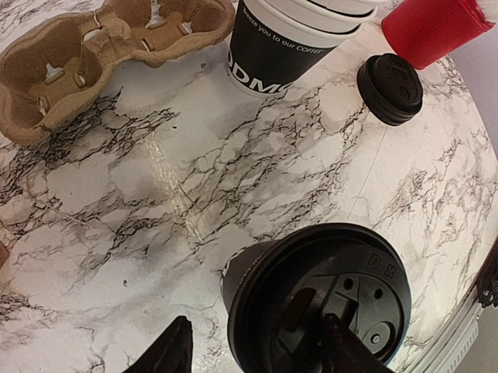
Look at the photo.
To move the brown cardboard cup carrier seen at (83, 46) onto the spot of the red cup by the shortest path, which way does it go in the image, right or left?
right
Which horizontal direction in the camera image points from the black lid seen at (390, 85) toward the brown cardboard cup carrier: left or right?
left
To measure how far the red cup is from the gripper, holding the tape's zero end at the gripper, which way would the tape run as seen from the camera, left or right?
right
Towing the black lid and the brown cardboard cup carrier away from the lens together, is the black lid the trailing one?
no
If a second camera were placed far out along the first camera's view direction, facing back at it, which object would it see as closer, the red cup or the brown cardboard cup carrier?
the red cup
